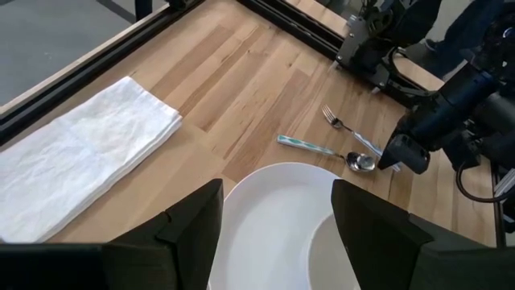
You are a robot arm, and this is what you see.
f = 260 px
**Question:** Which half of the picture would contain the white napkin at pixel (65, 164), left or right, after a flip that keeps the left and right edges where they are?
Options: left | right
**Answer:** left

**Question:** If you covered the half of the photo that doesn't show the white napkin at pixel (65, 164), which half would stay visible, right or left?
Options: left | right
**Answer:** left

